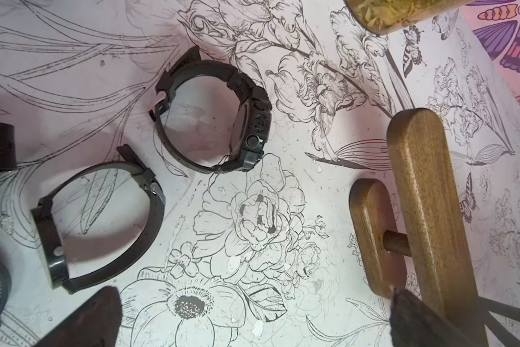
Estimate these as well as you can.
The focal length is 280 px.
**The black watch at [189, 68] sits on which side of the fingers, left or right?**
Left

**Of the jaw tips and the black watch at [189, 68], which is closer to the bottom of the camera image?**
The jaw tips

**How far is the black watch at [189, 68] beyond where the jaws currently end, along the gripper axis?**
About 12.7 cm

